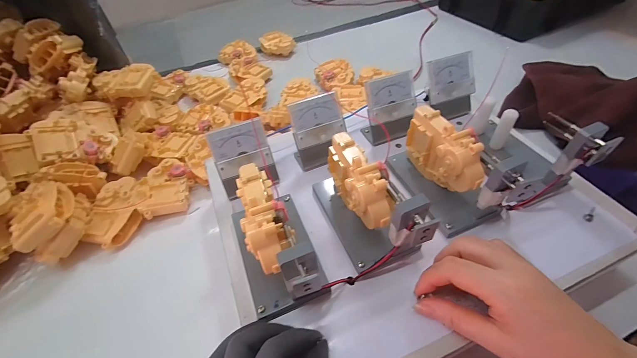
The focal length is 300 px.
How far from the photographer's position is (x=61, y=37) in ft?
1.51

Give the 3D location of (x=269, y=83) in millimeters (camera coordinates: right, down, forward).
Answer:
(-112, -218, 674)

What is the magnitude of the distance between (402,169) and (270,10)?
84.2 centimetres

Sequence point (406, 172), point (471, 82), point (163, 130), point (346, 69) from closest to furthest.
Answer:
point (406, 172) < point (471, 82) < point (163, 130) < point (346, 69)

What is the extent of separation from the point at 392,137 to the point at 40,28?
1.887 ft

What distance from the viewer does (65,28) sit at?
496 mm

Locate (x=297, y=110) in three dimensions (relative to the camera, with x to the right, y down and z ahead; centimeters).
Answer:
(-2.5, -8.1, 34.8)

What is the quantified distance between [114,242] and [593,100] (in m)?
0.69

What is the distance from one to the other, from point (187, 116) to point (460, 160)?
45.8cm

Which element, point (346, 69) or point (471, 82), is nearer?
point (471, 82)

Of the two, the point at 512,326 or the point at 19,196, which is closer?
the point at 512,326

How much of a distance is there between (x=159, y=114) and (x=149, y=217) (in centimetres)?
22.2

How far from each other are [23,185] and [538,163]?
26.68 inches

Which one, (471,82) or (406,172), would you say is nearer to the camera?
(406,172)

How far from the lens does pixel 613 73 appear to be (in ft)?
2.60

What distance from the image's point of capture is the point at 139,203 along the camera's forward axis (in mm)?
403

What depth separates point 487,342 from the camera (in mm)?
219

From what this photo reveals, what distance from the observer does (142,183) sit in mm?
425

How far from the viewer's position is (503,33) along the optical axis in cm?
71.5

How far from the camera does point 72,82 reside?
46.1cm

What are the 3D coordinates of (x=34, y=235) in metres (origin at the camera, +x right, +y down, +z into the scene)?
(-0.331, 0.066, 0.345)

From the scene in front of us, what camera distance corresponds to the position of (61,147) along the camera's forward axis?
0.42 meters

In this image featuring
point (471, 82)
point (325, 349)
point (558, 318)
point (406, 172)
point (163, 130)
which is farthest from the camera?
point (163, 130)
